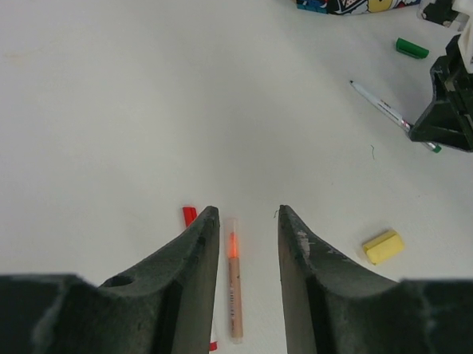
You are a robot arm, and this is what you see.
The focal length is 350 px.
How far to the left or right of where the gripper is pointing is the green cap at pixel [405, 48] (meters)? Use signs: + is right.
0.195
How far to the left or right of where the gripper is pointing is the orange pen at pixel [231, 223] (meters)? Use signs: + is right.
-0.020
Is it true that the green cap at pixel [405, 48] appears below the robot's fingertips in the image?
no
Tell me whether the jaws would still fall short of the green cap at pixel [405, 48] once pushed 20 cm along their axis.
yes
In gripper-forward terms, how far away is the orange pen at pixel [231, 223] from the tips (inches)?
4.1
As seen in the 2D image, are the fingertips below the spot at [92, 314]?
no
